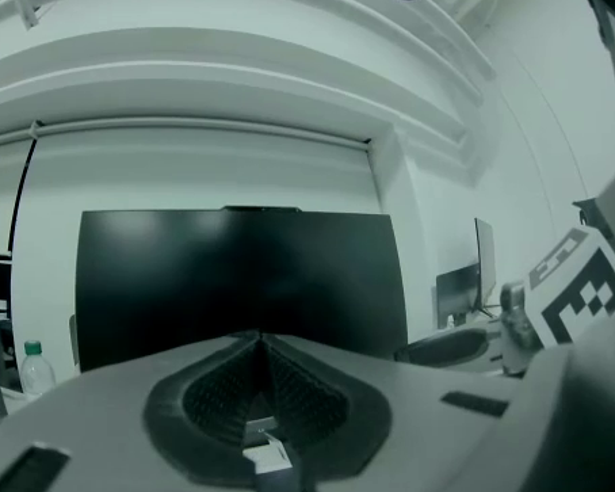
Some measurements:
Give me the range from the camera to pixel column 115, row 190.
20.5 inches
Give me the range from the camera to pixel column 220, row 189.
28.3 inches
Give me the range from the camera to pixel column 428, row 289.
34.8 inches
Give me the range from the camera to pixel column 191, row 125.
26.8 inches
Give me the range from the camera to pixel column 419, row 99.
42.0 inches
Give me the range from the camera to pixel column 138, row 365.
2.2 inches
